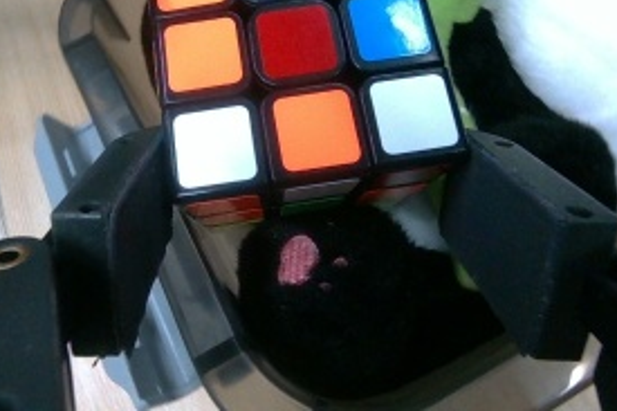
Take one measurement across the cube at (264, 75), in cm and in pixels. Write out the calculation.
Real span ≈ 4.8 cm
Opposite edges: (158, 92), (438, 48)
Span in the image = √((438 − 158)² + (92 − 48)²) = 283 px
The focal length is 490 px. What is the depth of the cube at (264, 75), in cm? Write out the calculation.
Distance from the camera = focal length × real span / span in the image = 490 × 4.8 / 283 = 8.3 cm
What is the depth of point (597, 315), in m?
0.06
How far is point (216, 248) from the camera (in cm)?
11.6
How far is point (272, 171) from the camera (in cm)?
7.9
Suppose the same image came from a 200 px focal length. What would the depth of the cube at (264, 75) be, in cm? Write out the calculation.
Distance from the camera = focal length × real span / span in the image = 200 × 4.8 / 283 = 3.4 cm
